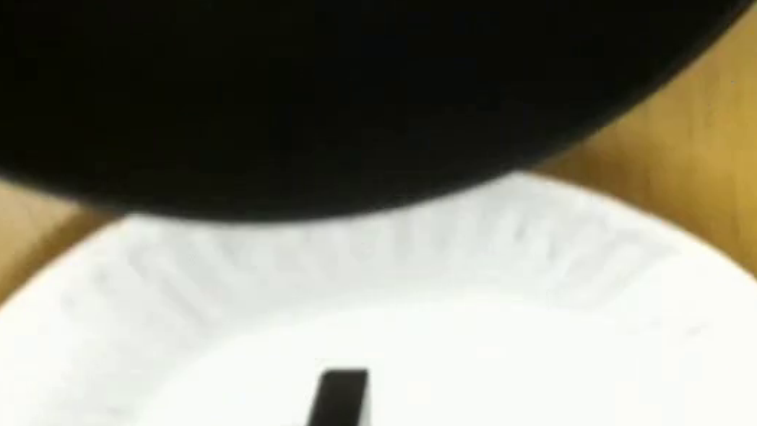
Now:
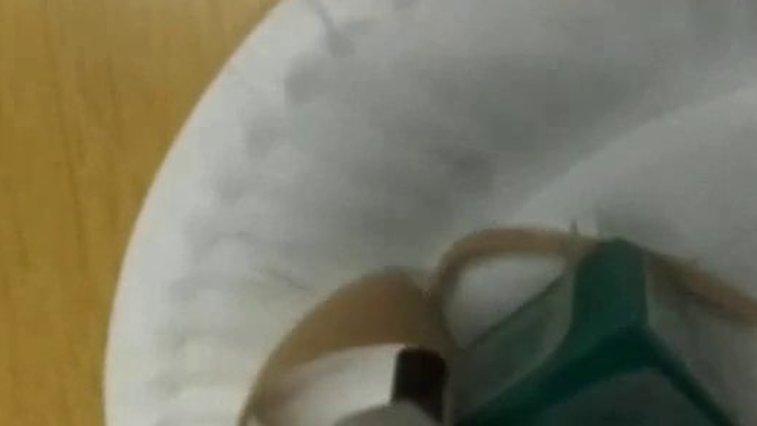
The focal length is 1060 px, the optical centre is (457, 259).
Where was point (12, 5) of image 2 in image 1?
out of view
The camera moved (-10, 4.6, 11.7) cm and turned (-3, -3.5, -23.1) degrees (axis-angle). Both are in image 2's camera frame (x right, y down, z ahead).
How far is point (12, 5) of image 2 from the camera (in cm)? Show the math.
Same point in image 1: out of view, so can't triangulate
Depth by eye ≈ 15.1 cm
